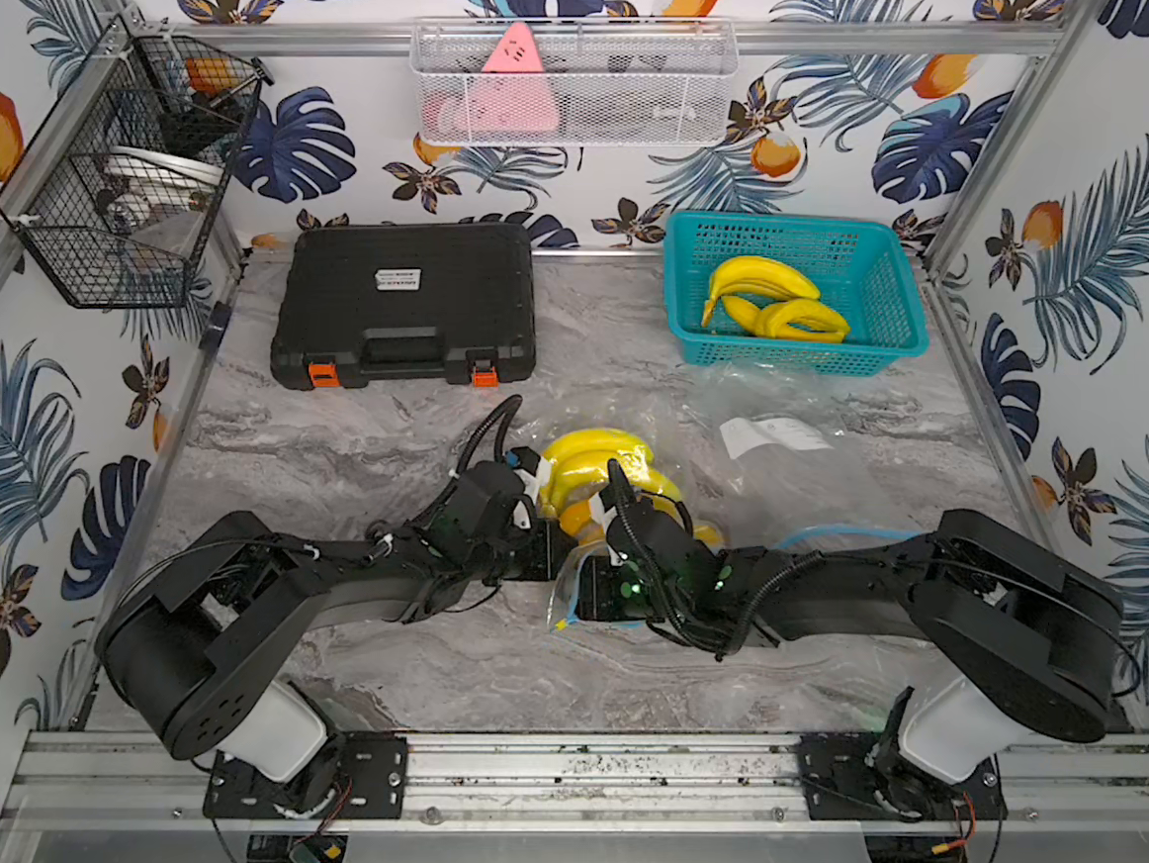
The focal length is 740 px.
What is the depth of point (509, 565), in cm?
77.9
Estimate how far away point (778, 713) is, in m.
0.81
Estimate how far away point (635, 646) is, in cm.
84.9
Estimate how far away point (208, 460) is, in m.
1.00
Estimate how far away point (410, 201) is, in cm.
120.5
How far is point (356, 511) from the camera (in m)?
0.96
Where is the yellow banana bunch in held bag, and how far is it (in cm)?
(753, 275), 110.7 cm
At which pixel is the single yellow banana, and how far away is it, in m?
(796, 318), 1.054 m
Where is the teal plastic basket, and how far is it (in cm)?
(859, 269), 116.9 cm
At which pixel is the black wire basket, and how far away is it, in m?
(155, 149), 0.824 m
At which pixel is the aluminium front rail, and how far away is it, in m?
(459, 786), 0.772 m
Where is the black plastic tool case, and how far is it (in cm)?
(413, 306), 108.2 cm
